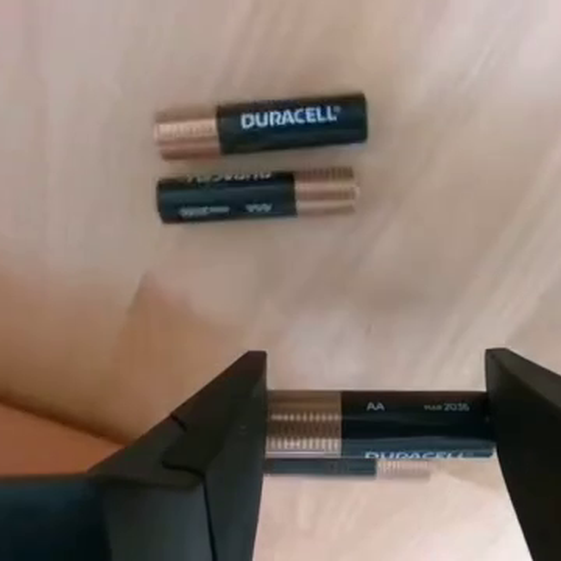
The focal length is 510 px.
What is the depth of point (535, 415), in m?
0.083
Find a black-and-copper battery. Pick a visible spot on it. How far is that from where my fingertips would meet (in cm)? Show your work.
Where the fingertips would meet: pixel (376, 372), depth ≈ 10.9 cm
Black-and-copper battery: pixel (250, 127), depth ≈ 9.9 cm
Ahead = object depth − fingertip depth = 9.9 − 10.9 = -1.0 cm
Right of the fingertips ≈ -2.6 cm
Down from the fingertips ≈ -4.9 cm
Total distance = √(ahead² + right² + down²) = √((-1.0)² + (-2.6)² + (-4.9)²) = 5.6 cm
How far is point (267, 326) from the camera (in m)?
0.128
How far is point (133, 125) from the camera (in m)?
0.105
